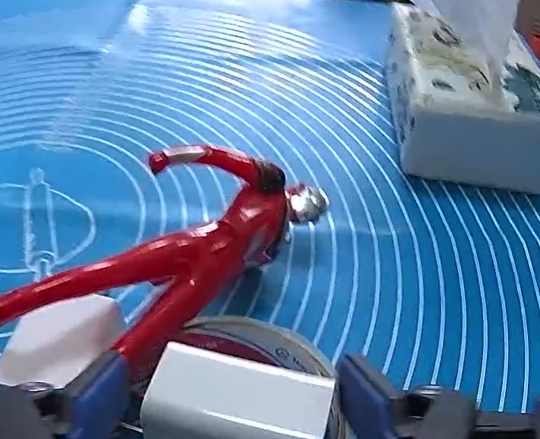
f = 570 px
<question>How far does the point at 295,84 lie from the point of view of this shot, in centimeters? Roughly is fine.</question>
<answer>38 centimeters</answer>
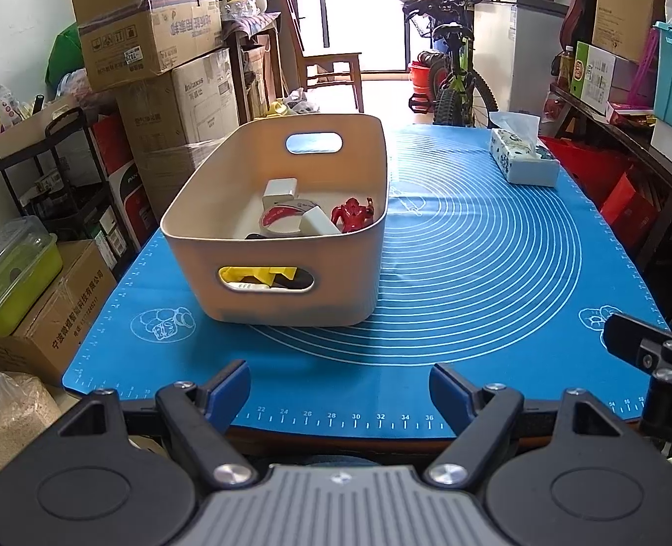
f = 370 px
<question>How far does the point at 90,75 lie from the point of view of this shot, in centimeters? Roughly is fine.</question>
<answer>81 centimeters</answer>
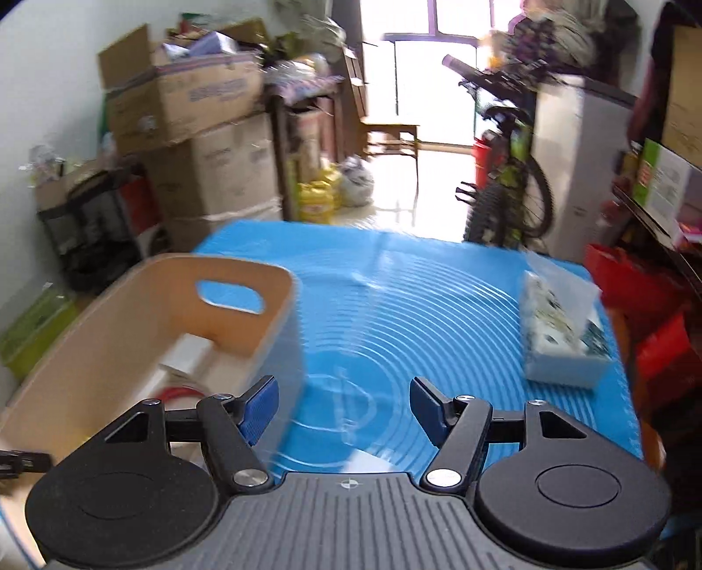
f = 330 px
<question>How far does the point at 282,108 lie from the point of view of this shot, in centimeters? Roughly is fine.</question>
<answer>106 centimeters</answer>
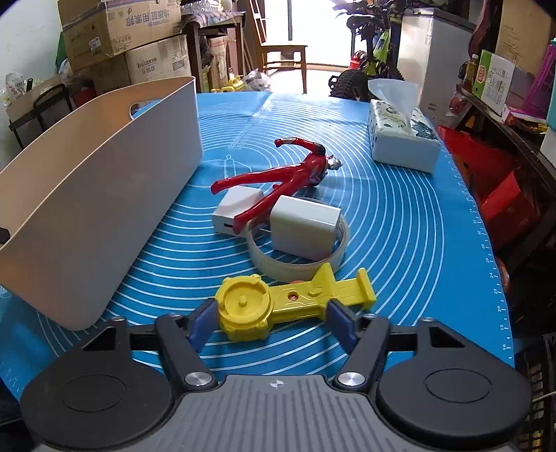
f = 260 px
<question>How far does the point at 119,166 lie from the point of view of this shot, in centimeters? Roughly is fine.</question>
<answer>17 centimeters</answer>
